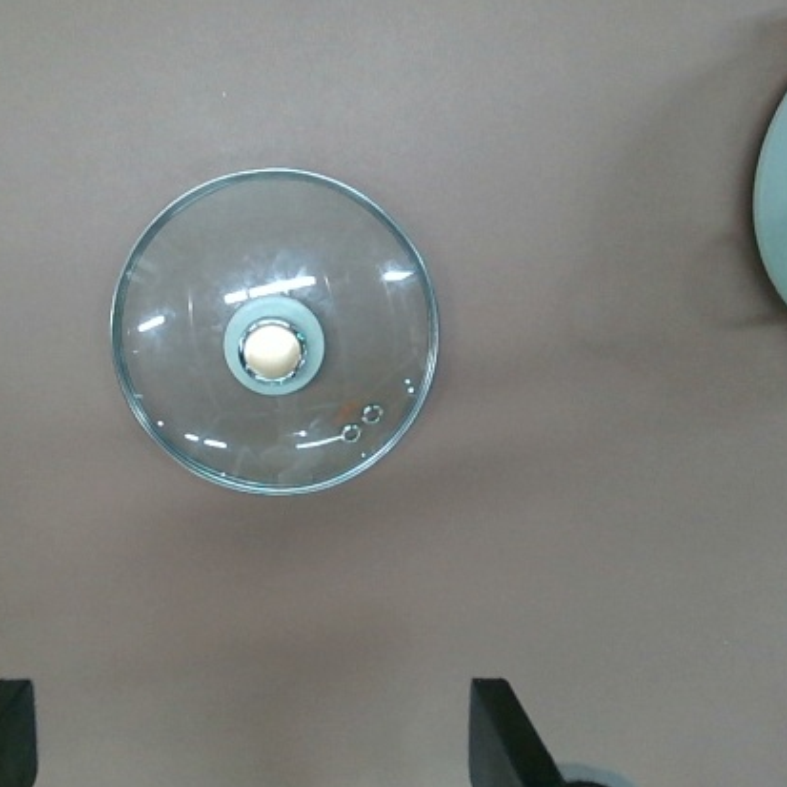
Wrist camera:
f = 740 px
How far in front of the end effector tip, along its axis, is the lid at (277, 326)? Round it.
~35 cm

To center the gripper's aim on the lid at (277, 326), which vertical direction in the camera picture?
Up

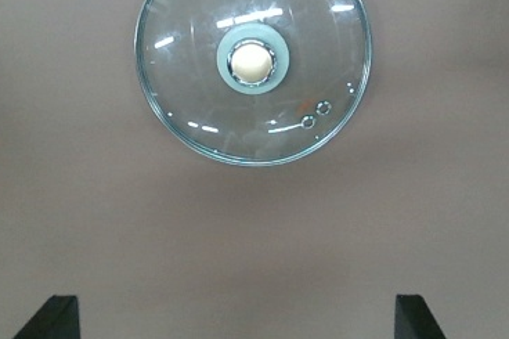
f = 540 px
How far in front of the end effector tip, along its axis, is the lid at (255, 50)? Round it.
~35 cm

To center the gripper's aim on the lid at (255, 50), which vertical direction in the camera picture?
Up

